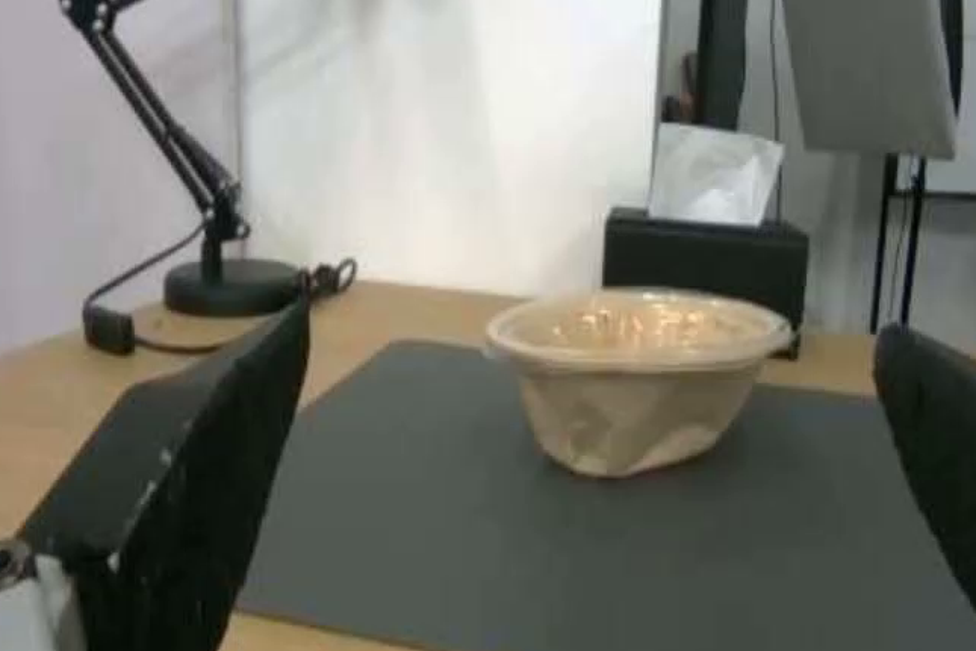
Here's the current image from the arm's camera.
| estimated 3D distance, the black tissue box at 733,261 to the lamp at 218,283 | 52.3cm |
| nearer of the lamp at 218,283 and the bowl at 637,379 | The bowl |
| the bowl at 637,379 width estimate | 14.5cm |
